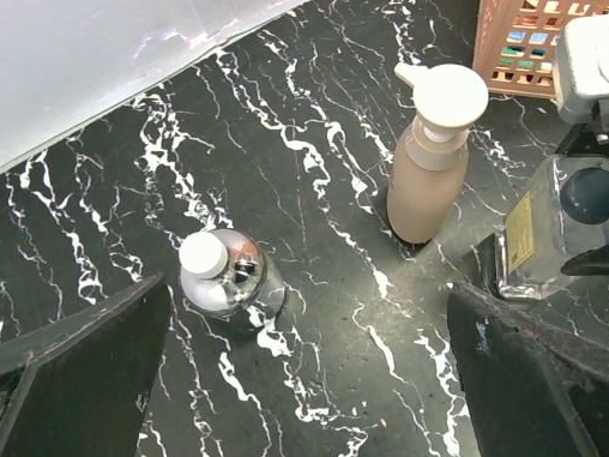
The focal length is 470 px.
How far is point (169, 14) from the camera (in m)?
0.544
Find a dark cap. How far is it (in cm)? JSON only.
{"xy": [592, 192], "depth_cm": 29.6}
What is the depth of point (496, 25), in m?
0.444
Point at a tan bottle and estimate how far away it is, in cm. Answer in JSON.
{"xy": [448, 92], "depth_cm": 30.7}
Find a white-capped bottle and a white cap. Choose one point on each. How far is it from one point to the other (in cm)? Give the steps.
White-capped bottle: pixel (233, 284), depth ≈ 36.2 cm
White cap: pixel (204, 254), depth ≈ 33.2 cm
Difference across the image ≈ 2.9 cm
Depth difference = 36.2 − 33.2 = 3.0 cm
Straight-line distance = √(difference across the image² + depth difference²) = √(2.9² + 3.0²) = 4.2 cm
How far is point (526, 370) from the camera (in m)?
0.092
